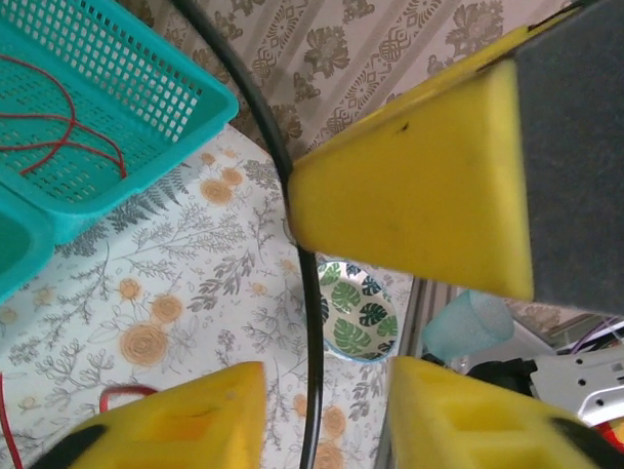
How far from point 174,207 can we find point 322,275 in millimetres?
187

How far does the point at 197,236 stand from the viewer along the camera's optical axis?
0.45m

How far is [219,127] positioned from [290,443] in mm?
320

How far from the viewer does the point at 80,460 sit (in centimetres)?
5.8

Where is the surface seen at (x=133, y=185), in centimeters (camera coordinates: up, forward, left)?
(3.9, 31.9, 14.2)

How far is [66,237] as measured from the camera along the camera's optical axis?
343 mm

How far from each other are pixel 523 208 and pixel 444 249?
0.01 m

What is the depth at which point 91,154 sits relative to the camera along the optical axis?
44.1 cm

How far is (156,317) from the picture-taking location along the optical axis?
37.7cm

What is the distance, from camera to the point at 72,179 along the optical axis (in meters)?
0.41

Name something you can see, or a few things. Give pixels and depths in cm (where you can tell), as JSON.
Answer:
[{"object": "black cable", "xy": [315, 325]}, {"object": "basket", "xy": [60, 129], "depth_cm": 43.9}]

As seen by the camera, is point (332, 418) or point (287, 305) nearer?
point (332, 418)

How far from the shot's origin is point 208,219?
1.566 feet

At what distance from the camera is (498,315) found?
0.49 meters

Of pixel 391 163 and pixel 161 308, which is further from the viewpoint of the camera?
pixel 161 308

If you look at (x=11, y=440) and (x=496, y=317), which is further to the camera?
(x=496, y=317)

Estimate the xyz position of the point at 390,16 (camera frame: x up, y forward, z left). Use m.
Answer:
(0.276, 0.501, -0.100)

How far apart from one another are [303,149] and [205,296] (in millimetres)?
330
